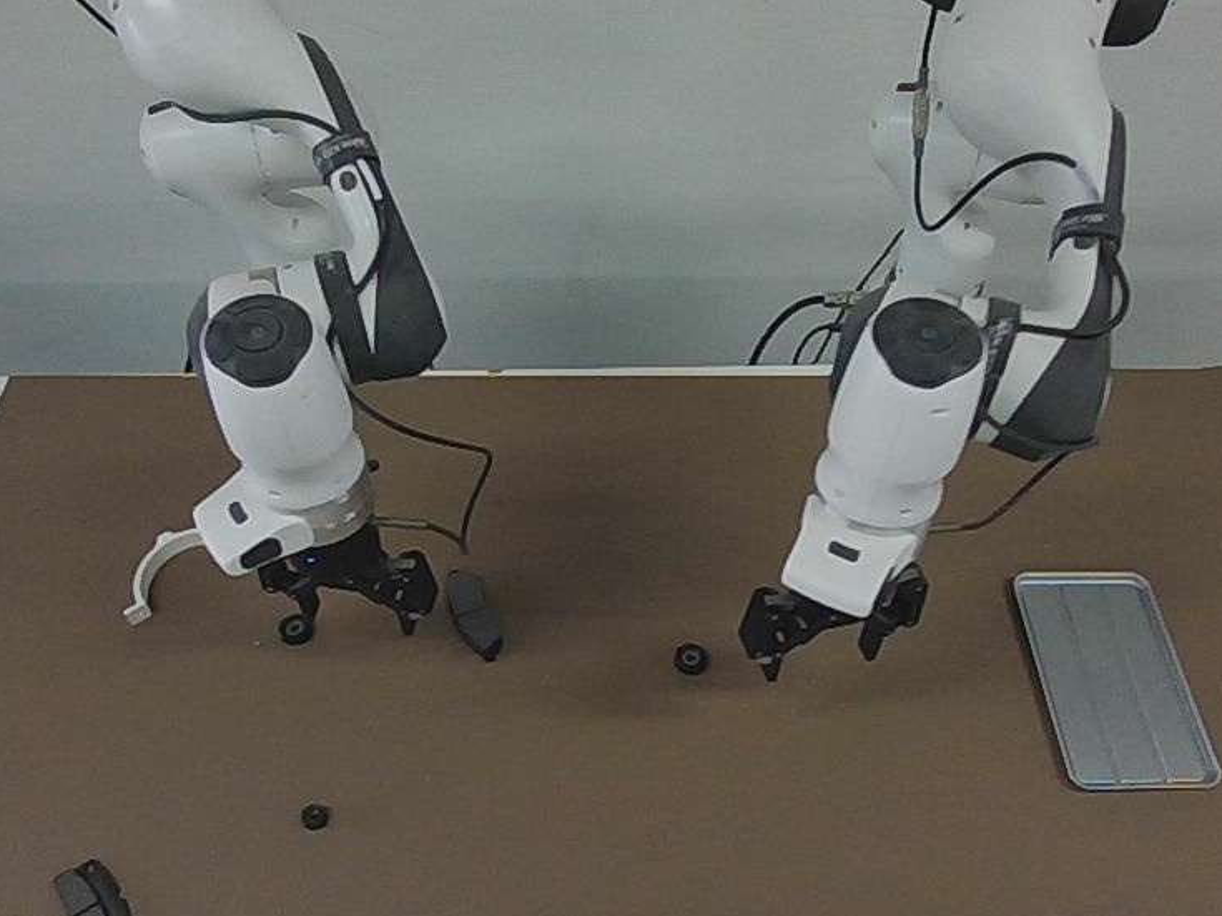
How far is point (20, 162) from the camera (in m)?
1.659
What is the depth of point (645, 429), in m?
1.197
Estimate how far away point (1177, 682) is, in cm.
100.1
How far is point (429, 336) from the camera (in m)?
0.760
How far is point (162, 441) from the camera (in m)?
1.170
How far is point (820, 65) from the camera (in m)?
1.594
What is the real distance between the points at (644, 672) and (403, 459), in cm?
38.8
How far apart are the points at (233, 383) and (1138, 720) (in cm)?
84.5
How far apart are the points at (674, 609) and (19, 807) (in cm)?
62.8
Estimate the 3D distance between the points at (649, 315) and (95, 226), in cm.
98.7
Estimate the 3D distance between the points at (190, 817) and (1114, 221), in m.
0.879
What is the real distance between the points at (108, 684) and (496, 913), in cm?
44.7
